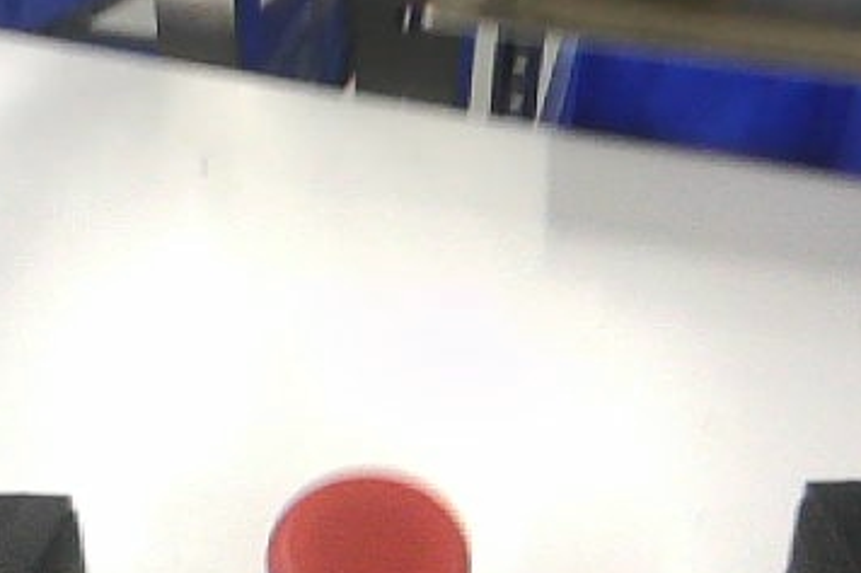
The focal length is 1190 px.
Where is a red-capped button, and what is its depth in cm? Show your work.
Location: (368, 554)
Edges: (269, 558), (467, 558)
Size in pixels = 467 - 269 = 198 px
True size ~ 3.4 cm
Distance = focal length * true size / size in pixels = 1190 * 3.4 / 198 = 20.4 cm
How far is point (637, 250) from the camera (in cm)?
41.7
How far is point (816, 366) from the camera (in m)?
0.369
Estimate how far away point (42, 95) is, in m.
0.486
